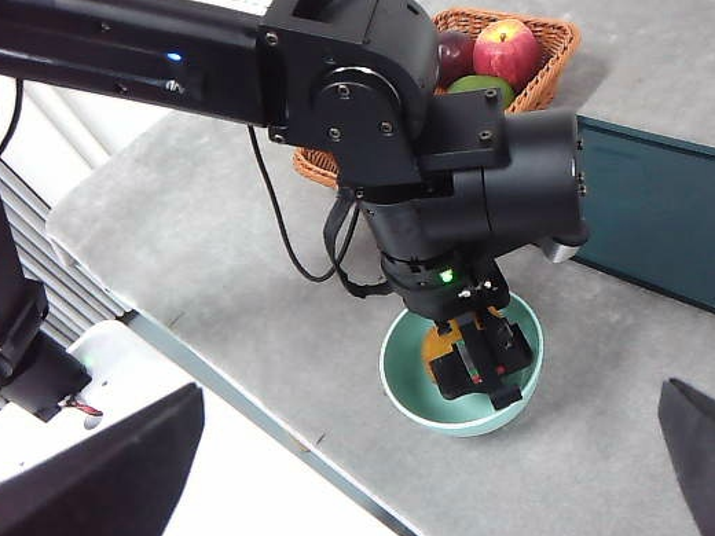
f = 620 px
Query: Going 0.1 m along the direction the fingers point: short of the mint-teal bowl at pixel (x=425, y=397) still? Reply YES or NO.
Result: YES.
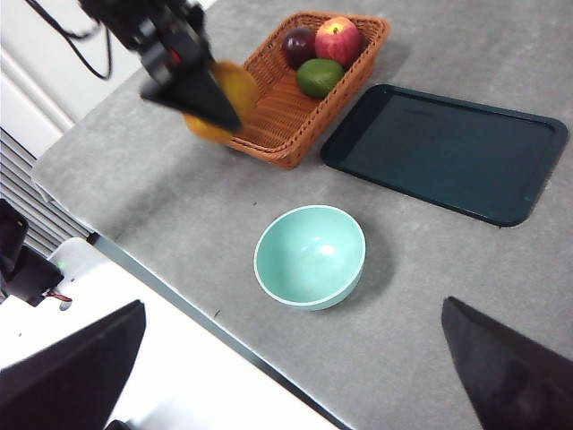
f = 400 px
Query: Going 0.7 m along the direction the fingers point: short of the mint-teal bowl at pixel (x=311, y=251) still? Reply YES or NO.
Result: NO.
